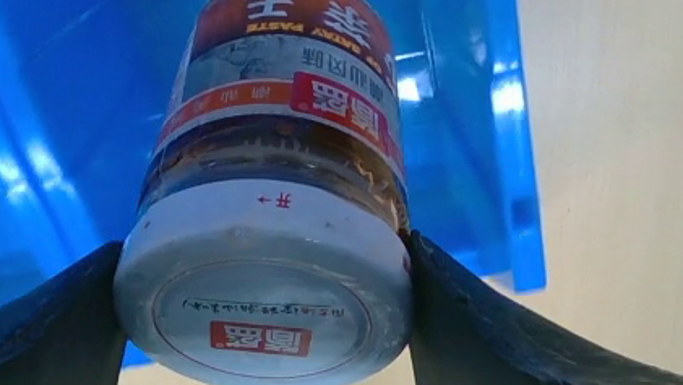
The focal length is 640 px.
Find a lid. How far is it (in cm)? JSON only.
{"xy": [266, 286], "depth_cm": 11.8}
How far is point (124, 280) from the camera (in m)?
0.12
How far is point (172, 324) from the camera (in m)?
0.13
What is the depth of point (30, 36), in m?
0.19
